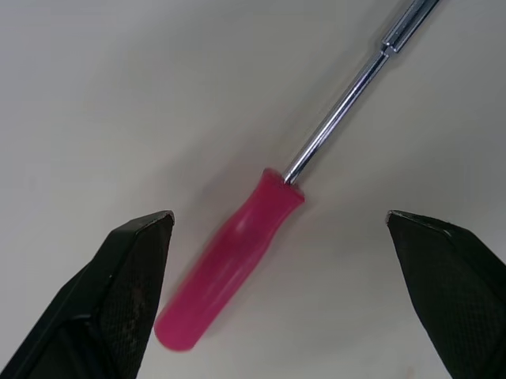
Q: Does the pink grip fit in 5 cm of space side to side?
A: yes
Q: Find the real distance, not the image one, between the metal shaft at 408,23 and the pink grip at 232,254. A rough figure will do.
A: 10 cm
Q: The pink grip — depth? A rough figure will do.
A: 12 cm
